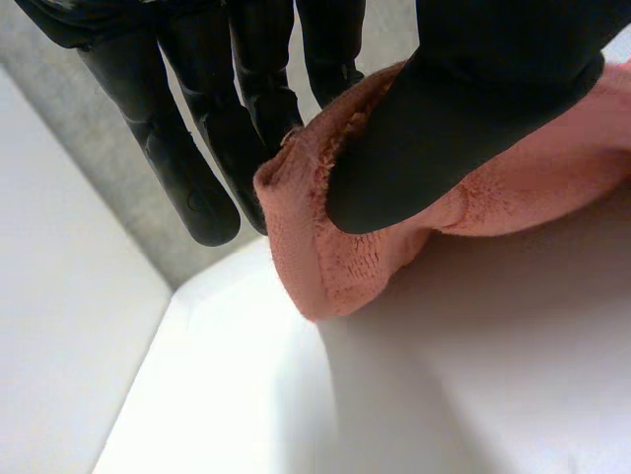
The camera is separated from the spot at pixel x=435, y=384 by 9 inches.
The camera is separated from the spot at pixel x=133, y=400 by 16 inches.
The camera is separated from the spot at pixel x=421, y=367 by 10 inches.
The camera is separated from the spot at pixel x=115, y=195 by 25 inches.
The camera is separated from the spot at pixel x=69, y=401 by 14 inches.
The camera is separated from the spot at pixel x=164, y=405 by 14 inches.
